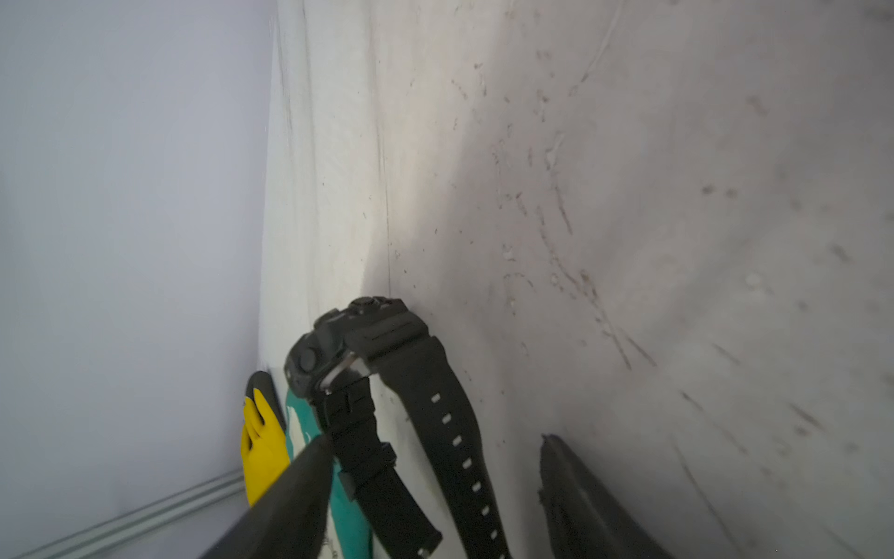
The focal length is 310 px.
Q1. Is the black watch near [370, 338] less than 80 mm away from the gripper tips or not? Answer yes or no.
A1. yes

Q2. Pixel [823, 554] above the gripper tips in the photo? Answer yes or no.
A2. No.

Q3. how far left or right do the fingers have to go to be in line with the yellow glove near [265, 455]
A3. I'd say 19 cm left.

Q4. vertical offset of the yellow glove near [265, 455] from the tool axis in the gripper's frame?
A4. Move the gripper 24 cm down.

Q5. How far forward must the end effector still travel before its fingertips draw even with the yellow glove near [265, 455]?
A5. Around 16 cm forward.

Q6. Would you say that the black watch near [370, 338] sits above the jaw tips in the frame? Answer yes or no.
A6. Yes.

